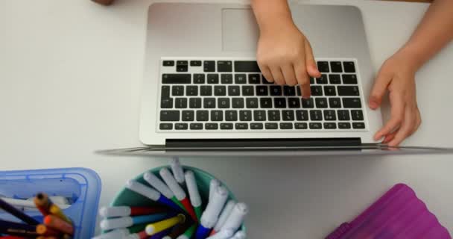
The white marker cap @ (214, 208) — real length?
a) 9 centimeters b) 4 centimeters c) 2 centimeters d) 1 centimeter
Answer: b
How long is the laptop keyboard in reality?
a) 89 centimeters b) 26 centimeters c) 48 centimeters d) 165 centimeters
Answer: b
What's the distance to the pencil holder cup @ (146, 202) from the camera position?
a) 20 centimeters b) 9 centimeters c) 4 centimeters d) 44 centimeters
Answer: d
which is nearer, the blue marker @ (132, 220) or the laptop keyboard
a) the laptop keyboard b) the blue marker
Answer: b
